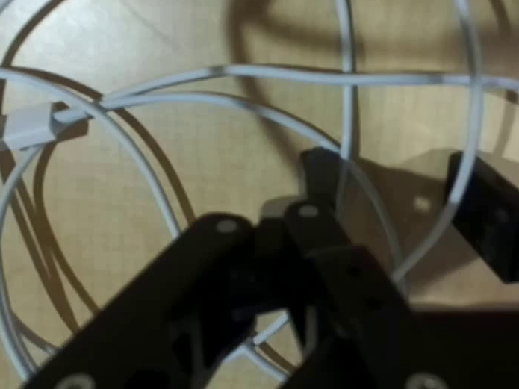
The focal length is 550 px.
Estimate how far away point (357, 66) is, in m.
0.169
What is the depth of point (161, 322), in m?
0.090
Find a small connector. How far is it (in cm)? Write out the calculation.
Location: (24, 130)
Edges: (19, 109), (28, 147)
Apparent size = sqrt((28 - 19)**2 + (147 - 109)**2) = 39 px
Actual size ~ 1.3 cm
Depth = focal length * actual size / apparent size = 550 * 1.3 / 39 = 18.3 cm
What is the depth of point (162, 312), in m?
0.092
